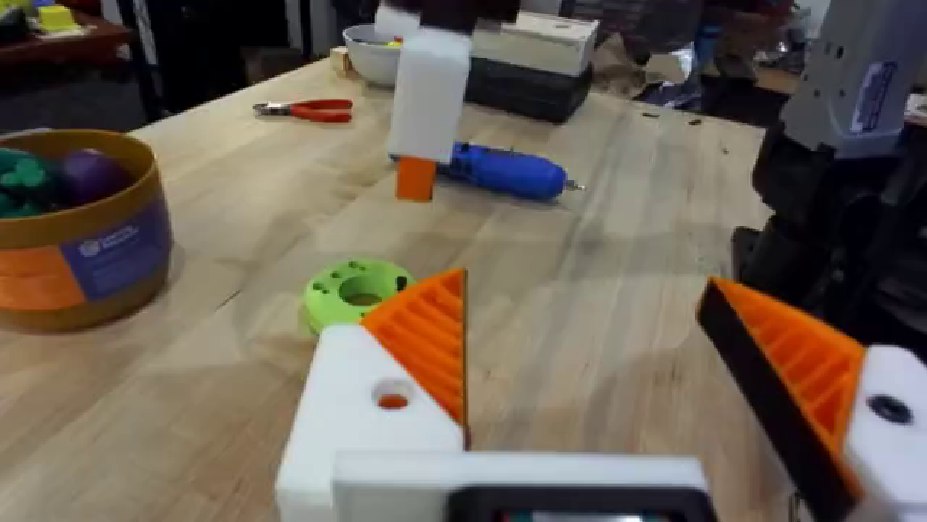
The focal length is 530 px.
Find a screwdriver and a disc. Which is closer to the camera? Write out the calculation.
Screwdriver: at (500, 168), depth ≈ 57.5 cm
Disc: at (355, 295), depth ≈ 42.6 cm
Compare the depths: 42.6 < 57.5
Answer: disc
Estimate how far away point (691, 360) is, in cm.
40.9
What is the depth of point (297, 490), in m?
0.109
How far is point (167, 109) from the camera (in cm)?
244.7
